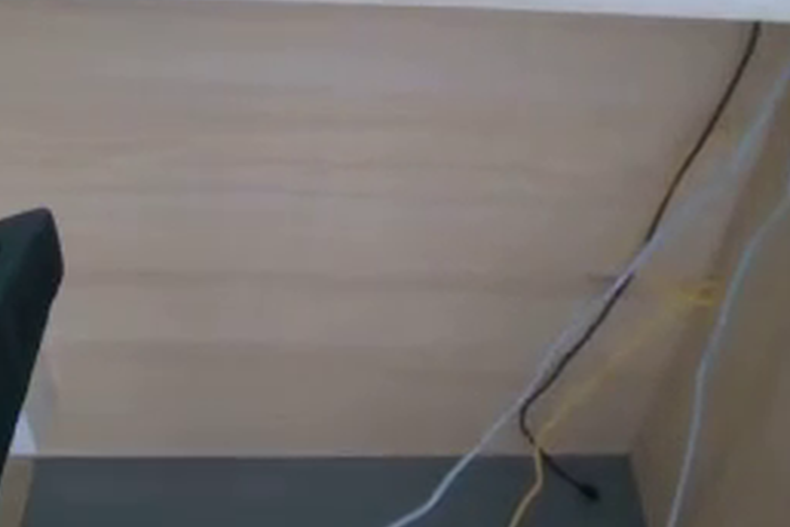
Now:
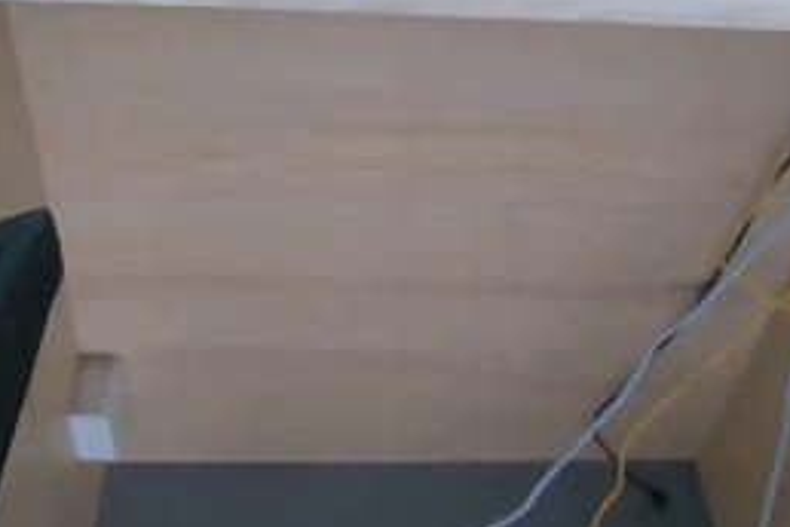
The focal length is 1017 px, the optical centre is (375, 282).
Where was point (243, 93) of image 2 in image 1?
[136, 86]
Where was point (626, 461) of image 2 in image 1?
[545, 455]
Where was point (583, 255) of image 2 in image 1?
[494, 249]
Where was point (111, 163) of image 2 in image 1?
[10, 157]
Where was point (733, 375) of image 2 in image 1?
[657, 370]
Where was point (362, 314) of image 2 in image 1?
[277, 308]
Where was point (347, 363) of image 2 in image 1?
[267, 357]
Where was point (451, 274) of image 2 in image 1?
[363, 268]
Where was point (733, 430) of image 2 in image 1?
[658, 425]
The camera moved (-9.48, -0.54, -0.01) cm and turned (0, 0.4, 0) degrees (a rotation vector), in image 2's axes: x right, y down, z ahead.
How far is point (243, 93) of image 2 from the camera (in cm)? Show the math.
In image 1: (136, 86)
Lens distortion: small
Corrected for the turn = (136, 86) rotated by (0, -0.4, 0) degrees = (128, 86)
Disparity in x = 128 − 243 = -115 px
Pixels from centre = 128 − 375 = -247 px
Depth = (focal length × move right − pixels from centre × move ahead) / disparity = (1017 × (-9.48) − (-247) × (-0.01)) / (-115) = (-9641.16 − 2.47) / (-115) = -9643.63 / (-115) = 83.9 cm
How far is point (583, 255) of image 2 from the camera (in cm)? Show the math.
In image 1: (494, 249)
Lens distortion: small
Corrected for the turn = (494, 249) rotated by (0, -0.4, 0) degrees = (487, 249)
Disparity in x = 487 − 583 = -96 px
Pixels from centre = 487 − 375 = 112 px
Depth = (focal length × move right − pixels from centre × move ahead) / disparity = (1017 × (-9.48) − 112 × (-0.01)) / (-96) = (-9641.16 − (-1.12)) / (-96) = -9640.04 / (-96) = 100.4 cm
